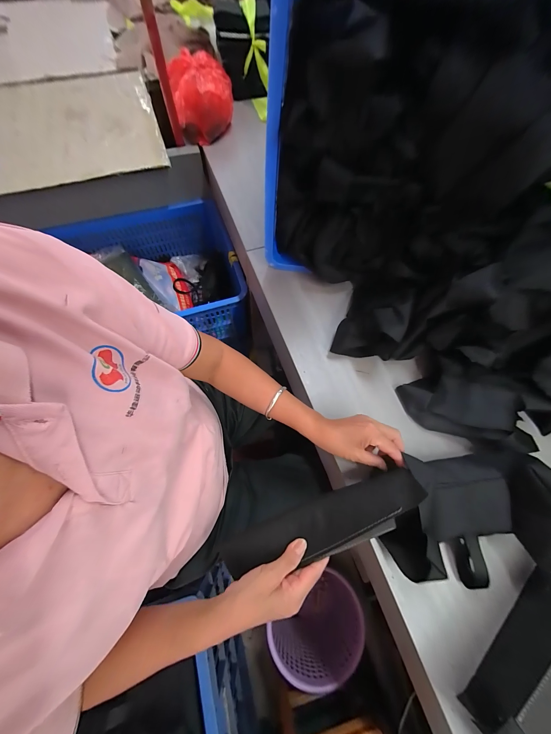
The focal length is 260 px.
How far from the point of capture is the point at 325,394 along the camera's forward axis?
1.662ft

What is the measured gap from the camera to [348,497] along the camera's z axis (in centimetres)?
37.9

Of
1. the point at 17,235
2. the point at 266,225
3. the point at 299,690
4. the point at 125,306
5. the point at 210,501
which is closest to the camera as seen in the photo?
the point at 17,235

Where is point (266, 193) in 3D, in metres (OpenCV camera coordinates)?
(-0.015, -0.305, 0.452)

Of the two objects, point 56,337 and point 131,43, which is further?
point 131,43

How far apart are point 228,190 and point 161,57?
26.9cm

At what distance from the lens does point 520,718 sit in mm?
294

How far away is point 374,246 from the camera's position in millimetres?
545

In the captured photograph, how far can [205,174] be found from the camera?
2.496 ft

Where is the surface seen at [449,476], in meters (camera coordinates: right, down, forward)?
(0.265, 0.167, 0.393)

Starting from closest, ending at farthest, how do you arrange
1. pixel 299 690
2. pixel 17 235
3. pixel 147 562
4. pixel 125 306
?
pixel 17 235 → pixel 125 306 → pixel 147 562 → pixel 299 690

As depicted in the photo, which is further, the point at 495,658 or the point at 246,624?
the point at 495,658

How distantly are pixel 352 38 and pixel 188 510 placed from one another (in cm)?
59.5

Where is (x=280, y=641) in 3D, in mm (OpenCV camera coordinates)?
(14, 845, 791)

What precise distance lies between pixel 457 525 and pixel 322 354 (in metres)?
0.35

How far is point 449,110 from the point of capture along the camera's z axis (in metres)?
0.36

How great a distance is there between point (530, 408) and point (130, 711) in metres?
0.95

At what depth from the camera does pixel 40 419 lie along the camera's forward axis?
166mm

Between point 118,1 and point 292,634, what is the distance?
219.8cm

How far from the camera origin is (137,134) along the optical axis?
0.69m

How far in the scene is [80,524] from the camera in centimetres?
20.3

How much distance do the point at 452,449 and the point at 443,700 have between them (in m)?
0.35

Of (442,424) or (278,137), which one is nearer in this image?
(278,137)
